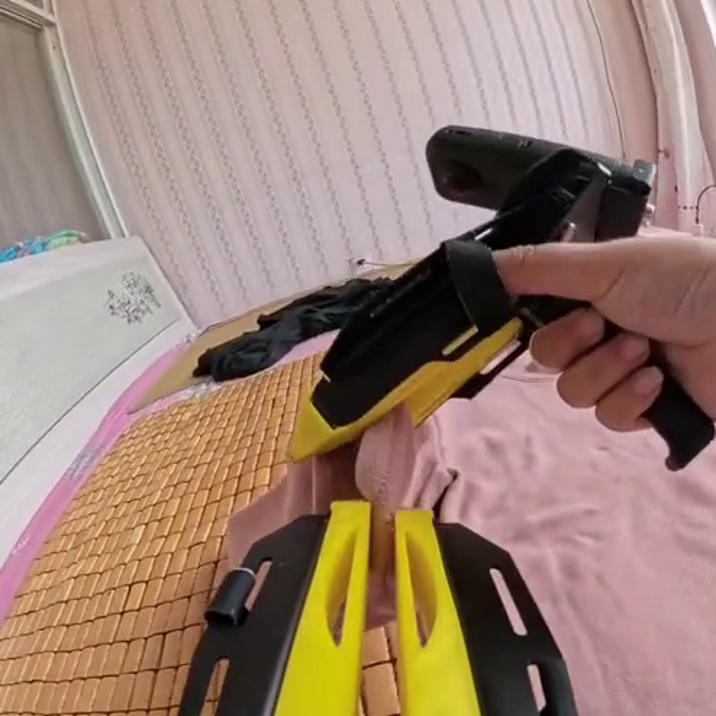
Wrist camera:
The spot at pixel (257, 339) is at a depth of 109 cm.
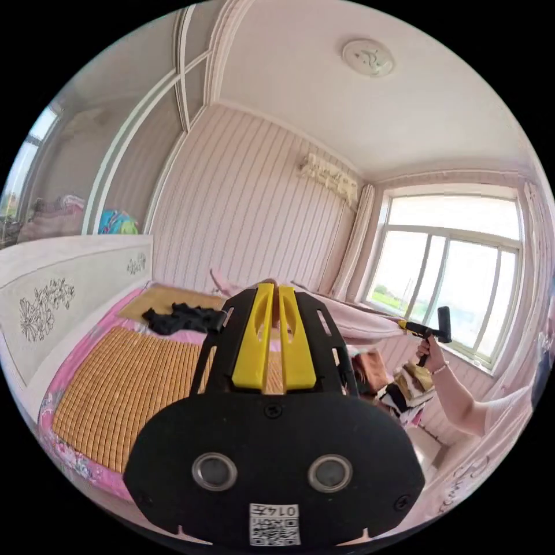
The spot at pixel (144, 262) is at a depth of 140 cm.
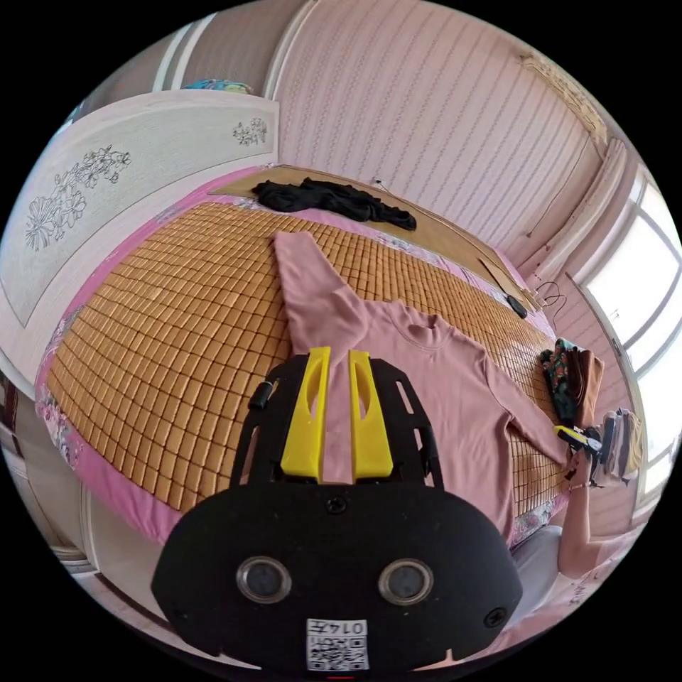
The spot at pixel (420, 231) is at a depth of 95 cm.
